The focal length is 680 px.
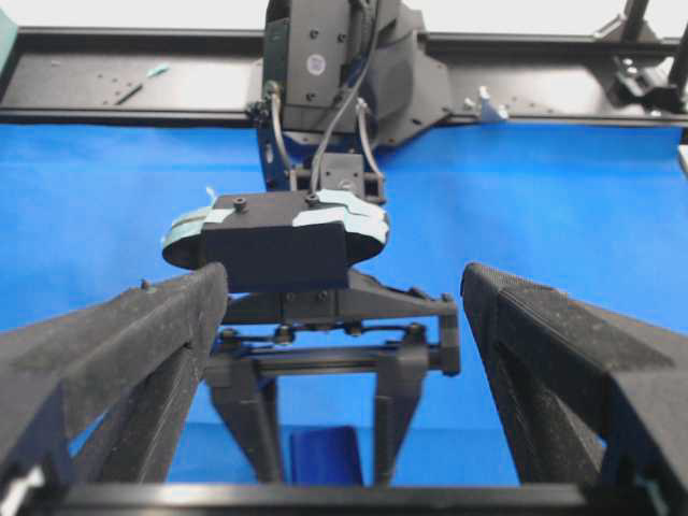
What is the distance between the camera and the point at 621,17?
2.539ft

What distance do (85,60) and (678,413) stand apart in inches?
31.62

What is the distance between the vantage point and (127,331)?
0.365 ft

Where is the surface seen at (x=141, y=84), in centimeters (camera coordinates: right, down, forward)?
(-20.8, -18.4, 74.5)

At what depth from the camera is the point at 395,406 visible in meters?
0.314

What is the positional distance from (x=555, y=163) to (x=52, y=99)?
1.700 ft

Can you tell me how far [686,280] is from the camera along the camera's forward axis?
0.543 meters

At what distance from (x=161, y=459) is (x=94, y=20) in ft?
2.686

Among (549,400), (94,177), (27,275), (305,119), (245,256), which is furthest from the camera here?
(94,177)

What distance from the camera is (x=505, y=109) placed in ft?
2.329

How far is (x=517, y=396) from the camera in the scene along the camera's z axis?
13.4 cm

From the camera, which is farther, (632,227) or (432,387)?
(632,227)

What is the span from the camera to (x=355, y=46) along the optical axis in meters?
0.399

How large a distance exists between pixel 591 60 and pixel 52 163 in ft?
1.948

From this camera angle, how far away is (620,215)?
0.595 m

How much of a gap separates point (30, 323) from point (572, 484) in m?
0.473

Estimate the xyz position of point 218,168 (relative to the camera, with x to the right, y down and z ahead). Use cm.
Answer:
(-10.5, -7.9, 63.3)

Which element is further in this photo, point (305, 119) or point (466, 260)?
point (466, 260)

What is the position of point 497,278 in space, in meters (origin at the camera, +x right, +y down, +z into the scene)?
(0.035, 0.005, 0.143)

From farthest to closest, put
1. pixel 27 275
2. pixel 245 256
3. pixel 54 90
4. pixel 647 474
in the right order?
pixel 54 90
pixel 27 275
pixel 245 256
pixel 647 474

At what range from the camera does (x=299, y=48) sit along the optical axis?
39.1 cm

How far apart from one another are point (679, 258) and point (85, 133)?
547mm

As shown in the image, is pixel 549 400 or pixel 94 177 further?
pixel 94 177
